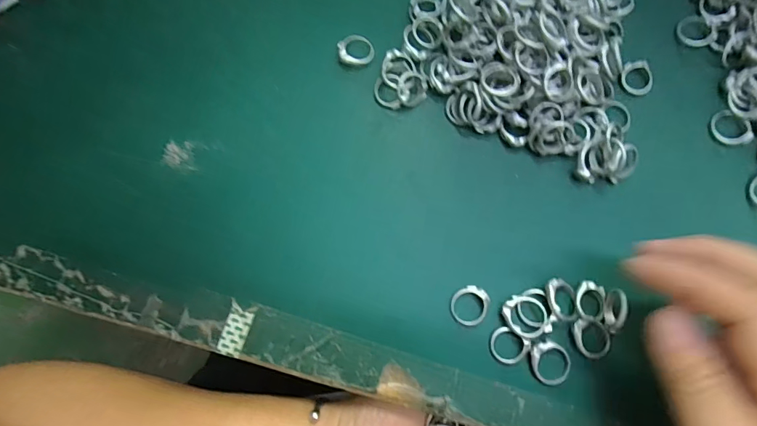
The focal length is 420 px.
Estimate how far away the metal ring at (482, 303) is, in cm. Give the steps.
Edge pixels: (469, 285), (469, 327)
Physical size ≈ 2.3 cm
Apparent size = 327 - 285 = 42 px
Distance from the camera = focal length * physical size / apparent size = 420 * 2.3 / 42 = 23.0 cm
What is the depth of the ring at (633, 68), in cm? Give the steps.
Edge pixels: (637, 60), (637, 96)
Physical size ≈ 2.2 cm
Apparent size = 96 - 60 = 36 px
Distance from the camera = focal length * physical size / apparent size = 420 * 2.2 / 36 = 25.7 cm
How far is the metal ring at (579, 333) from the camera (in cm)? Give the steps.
Edge pixels: (591, 321), (591, 359)
Physical size ≈ 2.0 cm
Apparent size = 359 - 321 = 38 px
Distance from the camera = focal length * physical size / apparent size = 420 * 2.0 / 38 = 22.1 cm
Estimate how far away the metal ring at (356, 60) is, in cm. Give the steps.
Edge pixels: (337, 51), (374, 51)
Physical size ≈ 2.3 cm
Apparent size = 374 - 337 = 37 px
Distance from the camera = focal length * physical size / apparent size = 420 * 2.3 / 37 = 26.1 cm
